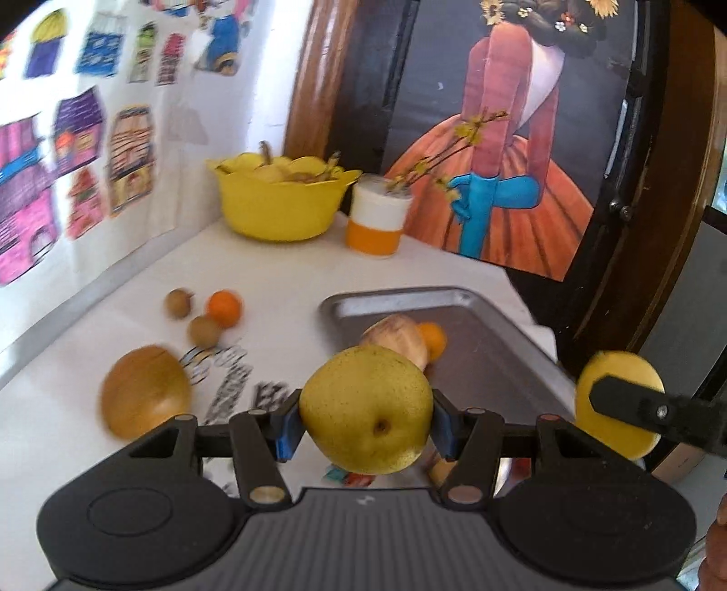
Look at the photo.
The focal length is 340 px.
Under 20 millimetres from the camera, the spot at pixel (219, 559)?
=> no
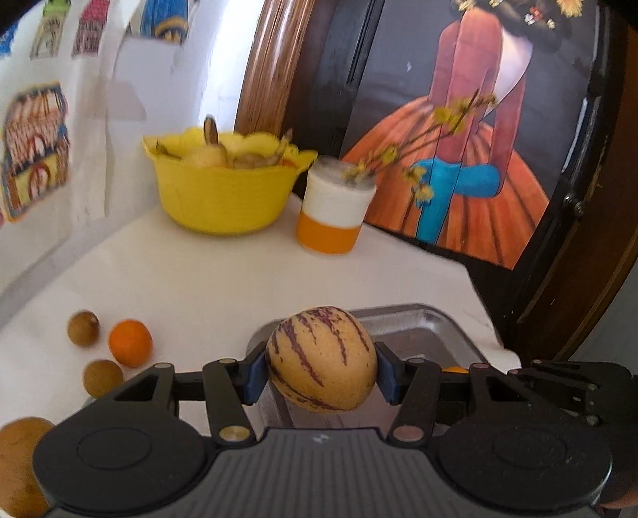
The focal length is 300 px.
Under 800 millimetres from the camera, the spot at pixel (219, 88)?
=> yes
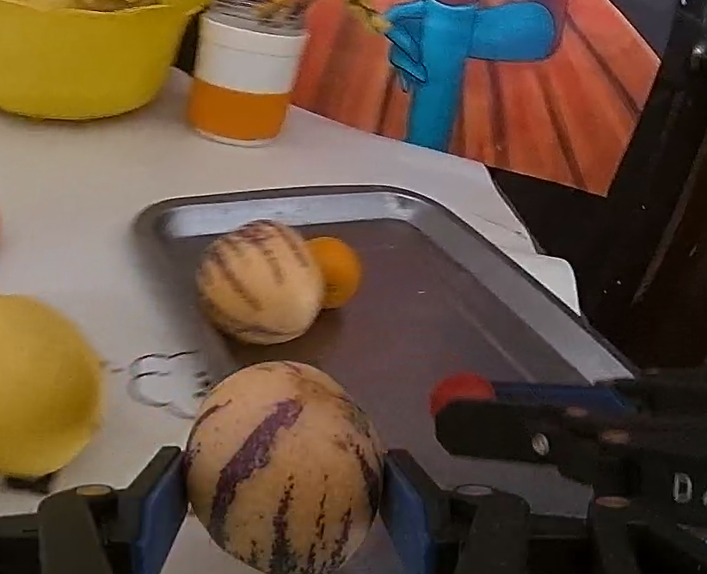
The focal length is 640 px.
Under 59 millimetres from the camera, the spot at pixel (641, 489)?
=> no
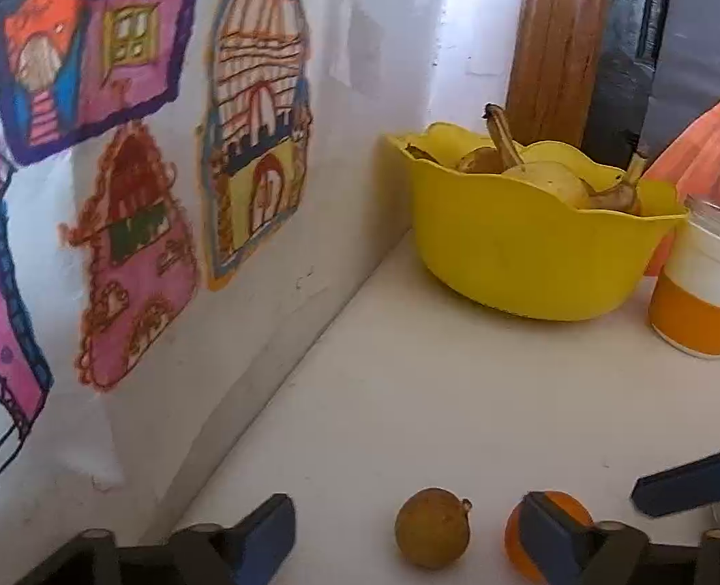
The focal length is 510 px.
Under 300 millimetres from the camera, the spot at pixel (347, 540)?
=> yes
